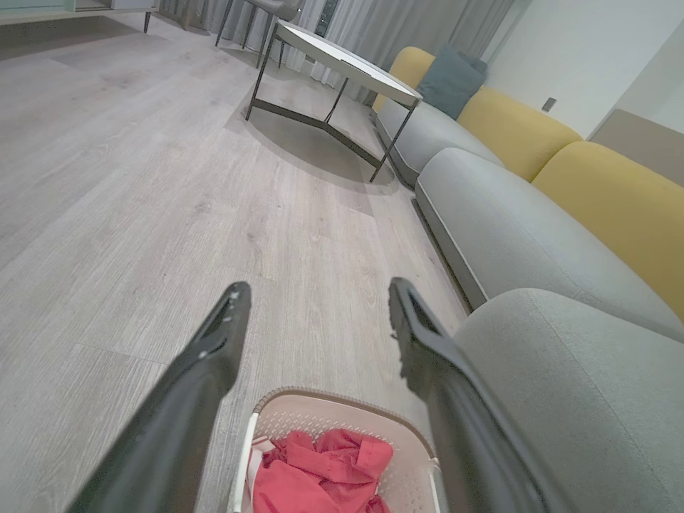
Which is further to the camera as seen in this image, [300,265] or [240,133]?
[240,133]

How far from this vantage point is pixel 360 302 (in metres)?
1.007

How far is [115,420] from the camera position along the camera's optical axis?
0.512 m

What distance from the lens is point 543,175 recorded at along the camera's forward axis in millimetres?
1966

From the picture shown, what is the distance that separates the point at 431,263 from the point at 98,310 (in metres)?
1.136

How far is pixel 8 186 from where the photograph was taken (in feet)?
2.436

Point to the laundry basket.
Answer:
(331, 392)

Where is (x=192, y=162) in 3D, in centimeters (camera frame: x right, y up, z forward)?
(-52.6, 33.2, 118.4)

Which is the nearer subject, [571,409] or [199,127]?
[571,409]

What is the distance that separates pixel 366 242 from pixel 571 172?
1.275m

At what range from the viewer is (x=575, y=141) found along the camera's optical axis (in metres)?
1.944

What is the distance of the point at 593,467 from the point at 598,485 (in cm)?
2.2

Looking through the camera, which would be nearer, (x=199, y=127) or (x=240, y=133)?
(x=199, y=127)

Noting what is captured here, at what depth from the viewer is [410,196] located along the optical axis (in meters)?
1.972

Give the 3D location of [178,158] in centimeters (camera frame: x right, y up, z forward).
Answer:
(-56.8, 34.1, 116.3)

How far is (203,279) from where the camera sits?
2.638 feet

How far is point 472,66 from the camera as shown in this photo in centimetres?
310.5

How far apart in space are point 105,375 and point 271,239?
58.5 cm
